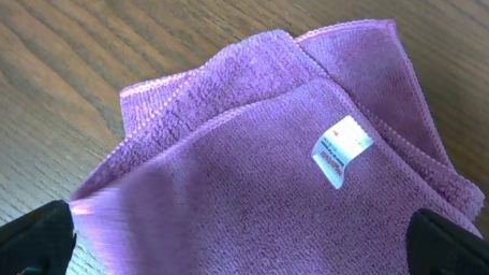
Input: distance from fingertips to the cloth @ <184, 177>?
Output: Around 83 mm to the cloth @ <184, 177>.
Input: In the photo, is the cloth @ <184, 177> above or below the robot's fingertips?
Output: The cloth @ <184, 177> appears above the robot's fingertips in the photo.
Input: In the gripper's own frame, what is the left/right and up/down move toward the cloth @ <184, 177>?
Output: The gripper should go 27 mm to the left and 34 mm down.
